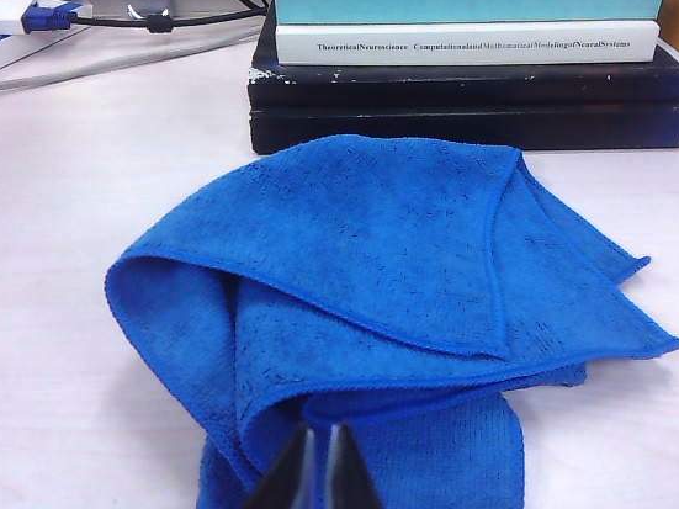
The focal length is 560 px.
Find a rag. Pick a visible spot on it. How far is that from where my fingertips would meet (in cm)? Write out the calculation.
Where the fingertips would meet: at (321, 429), depth ≈ 9.6 cm
Rag: at (381, 300), depth ≈ 22.8 cm
Forward = object depth − fingertip depth = 22.8 − 9.6 = 13.2 cm
Right of the fingertips ≈ 1.2 cm
Down from the fingertips ≈ -0.1 cm
Distance = √(forward² + right² + down²) = √(13.2² + 1.2² + (-0.1)²) = 13.3 cm
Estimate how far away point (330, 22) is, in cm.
37.1
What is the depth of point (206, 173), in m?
0.362
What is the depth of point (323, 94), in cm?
36.5
